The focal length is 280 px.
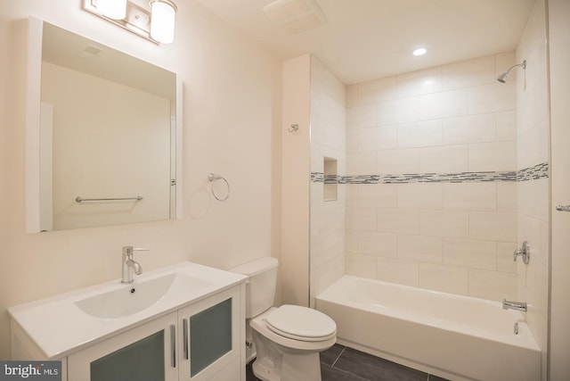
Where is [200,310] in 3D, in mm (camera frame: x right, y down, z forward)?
(-372, 528, 1220)

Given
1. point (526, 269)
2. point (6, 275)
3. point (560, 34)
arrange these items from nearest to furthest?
point (6, 275) < point (560, 34) < point (526, 269)

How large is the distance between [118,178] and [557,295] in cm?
233

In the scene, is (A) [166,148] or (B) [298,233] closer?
(A) [166,148]

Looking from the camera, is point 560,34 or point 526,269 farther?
point 526,269

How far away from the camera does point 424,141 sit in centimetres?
267

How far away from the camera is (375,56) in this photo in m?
2.43

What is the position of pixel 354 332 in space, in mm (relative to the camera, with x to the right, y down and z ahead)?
(585, 1185, 2307)

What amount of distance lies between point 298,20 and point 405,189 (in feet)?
6.01

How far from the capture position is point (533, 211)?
1854 mm

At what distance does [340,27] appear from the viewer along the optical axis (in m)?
1.99

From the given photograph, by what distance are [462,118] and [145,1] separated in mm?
2581

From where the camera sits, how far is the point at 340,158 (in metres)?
2.97

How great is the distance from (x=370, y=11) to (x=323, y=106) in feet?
2.99

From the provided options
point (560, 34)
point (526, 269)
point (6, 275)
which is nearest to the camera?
point (6, 275)

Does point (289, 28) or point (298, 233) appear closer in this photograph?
point (289, 28)

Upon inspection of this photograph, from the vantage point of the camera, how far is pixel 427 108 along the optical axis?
2.65m

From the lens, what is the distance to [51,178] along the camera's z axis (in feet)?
3.74

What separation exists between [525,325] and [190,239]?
242cm

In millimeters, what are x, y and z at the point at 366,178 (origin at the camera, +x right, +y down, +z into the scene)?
(880, -125, 2977)

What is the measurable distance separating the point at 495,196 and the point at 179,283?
2576 millimetres

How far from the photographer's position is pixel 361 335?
2.28 meters

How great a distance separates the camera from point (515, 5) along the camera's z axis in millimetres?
1743
